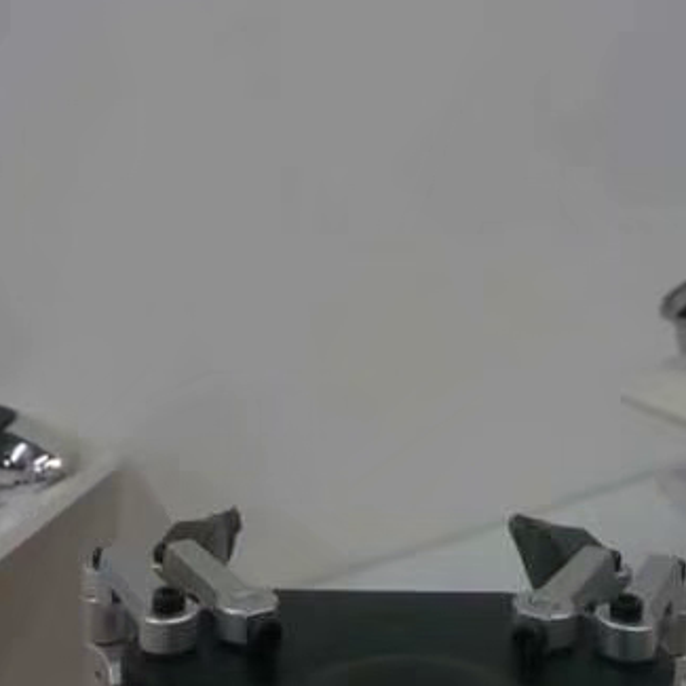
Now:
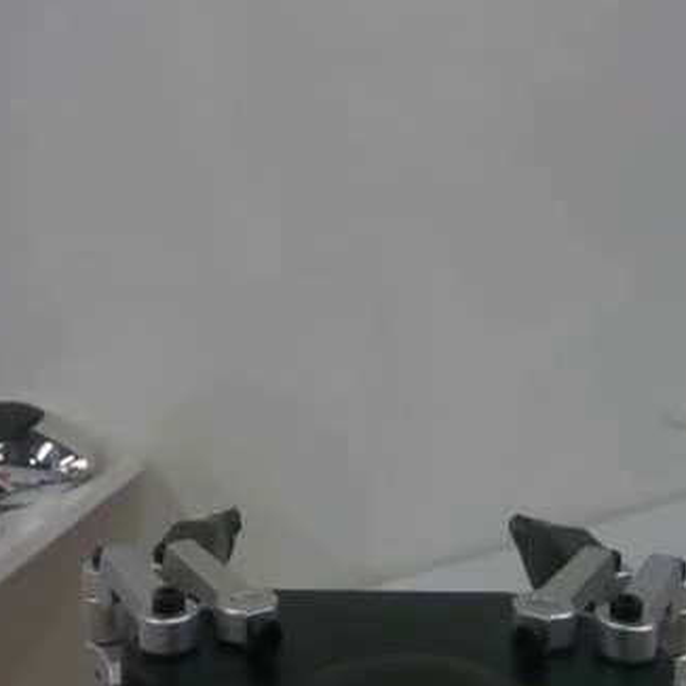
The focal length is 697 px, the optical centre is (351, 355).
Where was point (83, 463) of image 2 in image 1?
[57, 462]
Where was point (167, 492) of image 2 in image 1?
[144, 489]
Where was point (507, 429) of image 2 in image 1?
[479, 415]
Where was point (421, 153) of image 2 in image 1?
[385, 142]
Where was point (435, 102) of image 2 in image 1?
[398, 91]
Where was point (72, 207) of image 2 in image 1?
[38, 207]
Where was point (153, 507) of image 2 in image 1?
[129, 504]
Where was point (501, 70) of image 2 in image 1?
[462, 58]
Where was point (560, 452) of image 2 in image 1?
[532, 436]
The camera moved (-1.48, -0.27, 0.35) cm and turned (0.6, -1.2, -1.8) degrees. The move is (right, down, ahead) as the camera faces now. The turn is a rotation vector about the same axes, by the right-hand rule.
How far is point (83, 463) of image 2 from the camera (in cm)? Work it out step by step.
Same point in image 1: (57, 462)
Lens distortion: small
With the camera's turn undone = (57, 462) rotated by (-0.6, 1.2, 1.8) degrees = (70, 460)
Parallax in x = 70 - 83 = -13 px
Pixels from centre = 70 - 351 = -281 px
Depth = (focal length × move right - pixels from centre × move ahead) / parallax = (697 × (-1.48) - (-281) × 0.35) / (-13) = (-1031.56 - (-98.35)) / (-13) = -933.21 / (-13) = 71.8 cm
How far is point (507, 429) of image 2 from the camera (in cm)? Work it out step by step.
Same point in image 1: (479, 415)
Lens distortion: small
With the camera's turn undone = (479, 415) rotated by (-0.6, 1.2, 1.8) degrees = (492, 427)
Parallax in x = 492 - 507 = -15 px
Pixels from centre = 492 - 351 = 141 px
Depth = (focal length × move right - pixels from centre × move ahead) / parallax = (697 × (-1.48) - 141 × 0.35) / (-15) = (-1031.56 - 49.35) / (-15) = -1080.91 / (-15) = 72.1 cm
